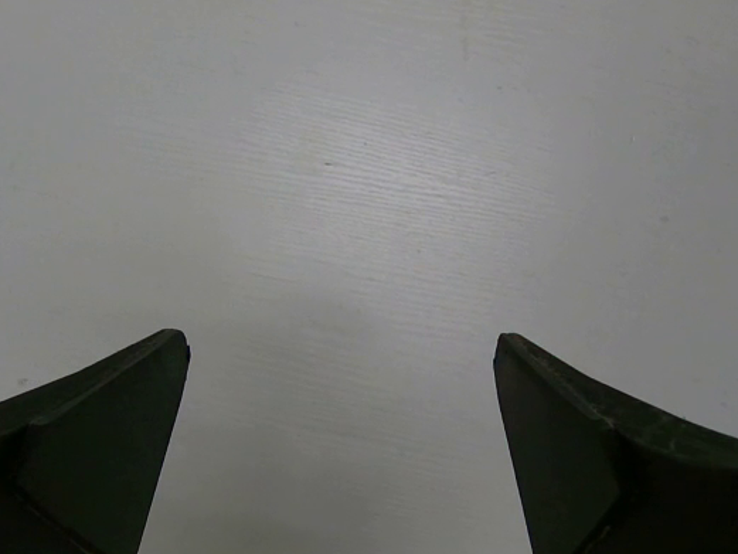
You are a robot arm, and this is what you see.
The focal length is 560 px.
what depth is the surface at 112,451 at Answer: Looks like 10.7 centimeters.
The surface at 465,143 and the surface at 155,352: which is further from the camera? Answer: My answer is the surface at 465,143.
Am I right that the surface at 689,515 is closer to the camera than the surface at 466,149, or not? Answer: yes
